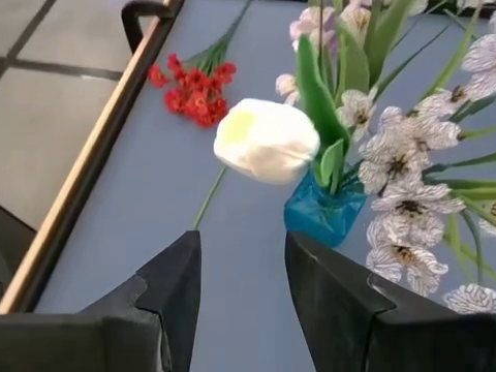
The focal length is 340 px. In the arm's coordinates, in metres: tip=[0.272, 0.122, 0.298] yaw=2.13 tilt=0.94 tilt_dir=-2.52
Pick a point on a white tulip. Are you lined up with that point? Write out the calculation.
White tulip: pixel (267, 137)
Where the gripper would land if it went straight down: (245, 360)
Error right in the picture ~ 0.011 m
Error up in the picture ~ 0.039 m
Picture right, in the arm's axes = (cos(yaw), sin(yaw)) = (cos(2.13), sin(2.13)) = (-0.531, 0.848)
Picture up, in the arm's axes = (-sin(yaw), cos(yaw)) = (-0.848, -0.531)
Move = error right * picture right + error up * picture up = 0.011 * (-0.531, 0.848) + 0.039 * (-0.848, -0.531) = (-0.039, -0.011) m
New position = tip + move = (0.272, 0.122) + (-0.039, -0.011) = (0.233, 0.111) m
Distance to move = sqrt((-0.039)**2 + (-0.011)**2) = 0.041 m
Lined up (within 0.02 m)? 0.041 >= 0.02, so no
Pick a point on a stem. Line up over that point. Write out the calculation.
Stem: pixel (219, 179)
Where the gripper would land if it went straight down: (245, 360)
Error right in the picture ~ -0.023 m
Error up in the picture ~ 0.221 m
Picture right, in the arm's axes = (cos(yaw), sin(yaw)) = (cos(2.13), sin(2.13)) = (-0.531, 0.848)
Picture up, in the arm's axes = (-sin(yaw), cos(yaw)) = (-0.848, -0.531)
Move = error right * picture right + error up * picture up = -0.023 * (-0.531, 0.848) + 0.221 * (-0.848, -0.531) = (-0.175, -0.137) m
New position = tip + move = (0.272, 0.122) + (-0.175, -0.137) = (0.097, -0.015) m
Distance to move = sqrt((-0.175)**2 + (-0.137)**2) = 0.222 m
Lined up already (within 0.02 m)? 0.222 >= 0.02, so no
